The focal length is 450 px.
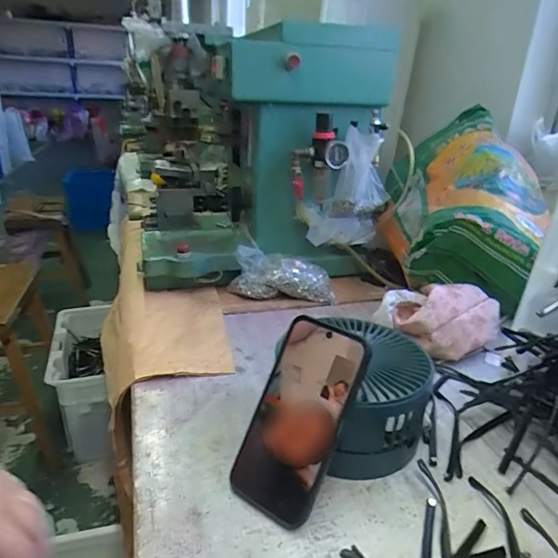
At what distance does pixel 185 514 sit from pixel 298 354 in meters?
0.17

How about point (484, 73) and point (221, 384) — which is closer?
point (221, 384)

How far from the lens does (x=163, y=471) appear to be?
0.43 meters

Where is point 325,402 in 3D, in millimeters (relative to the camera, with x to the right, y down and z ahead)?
(40, 105, 385)

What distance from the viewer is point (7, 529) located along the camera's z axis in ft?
0.94

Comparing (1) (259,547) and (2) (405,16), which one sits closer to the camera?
(1) (259,547)

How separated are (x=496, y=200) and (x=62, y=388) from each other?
1.14 meters

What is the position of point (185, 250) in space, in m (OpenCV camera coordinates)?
(-0.152, -0.047, 0.737)

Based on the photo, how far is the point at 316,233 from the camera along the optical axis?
2.567 feet

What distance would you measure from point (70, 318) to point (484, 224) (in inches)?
54.23

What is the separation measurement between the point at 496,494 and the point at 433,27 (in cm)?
114.9

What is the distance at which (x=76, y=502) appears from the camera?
1226 mm

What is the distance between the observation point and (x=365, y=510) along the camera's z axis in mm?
396

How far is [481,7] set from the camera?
3.925ft

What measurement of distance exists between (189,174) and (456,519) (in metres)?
0.73

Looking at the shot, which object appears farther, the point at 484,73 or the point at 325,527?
the point at 484,73

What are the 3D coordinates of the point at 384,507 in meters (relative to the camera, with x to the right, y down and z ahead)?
(0.093, 0.202, 0.401)

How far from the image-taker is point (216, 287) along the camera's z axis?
2.628ft

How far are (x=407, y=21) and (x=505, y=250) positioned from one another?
2.437ft

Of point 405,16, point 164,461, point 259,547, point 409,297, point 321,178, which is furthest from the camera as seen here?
point 405,16

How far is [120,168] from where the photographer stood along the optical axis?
1779 mm

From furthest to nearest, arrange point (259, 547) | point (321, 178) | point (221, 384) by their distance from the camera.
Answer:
point (321, 178), point (221, 384), point (259, 547)

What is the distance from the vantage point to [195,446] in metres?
0.46
